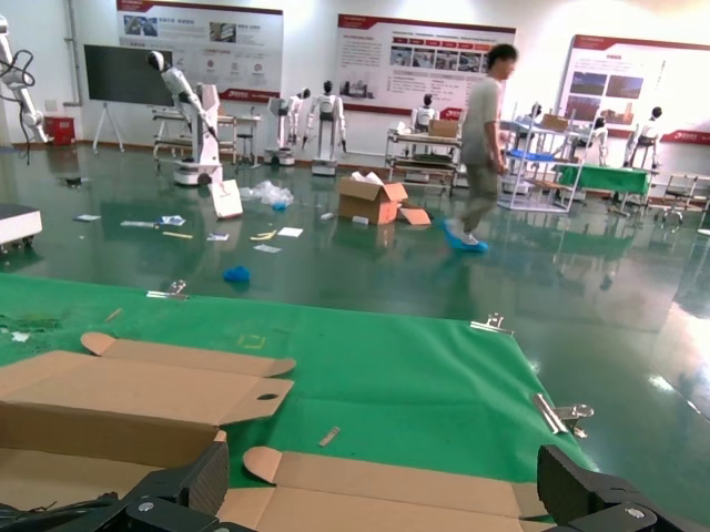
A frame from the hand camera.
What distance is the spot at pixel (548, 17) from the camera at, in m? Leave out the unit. 5.74
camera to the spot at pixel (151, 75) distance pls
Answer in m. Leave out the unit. 6.19
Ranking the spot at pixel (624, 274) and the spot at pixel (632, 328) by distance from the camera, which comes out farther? spot at pixel (624, 274)
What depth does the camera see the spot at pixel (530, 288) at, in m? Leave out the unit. 3.27
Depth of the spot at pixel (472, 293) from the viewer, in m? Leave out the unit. 3.10
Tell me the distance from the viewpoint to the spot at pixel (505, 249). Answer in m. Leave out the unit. 4.13
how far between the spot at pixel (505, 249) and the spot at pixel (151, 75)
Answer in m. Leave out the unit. 5.48
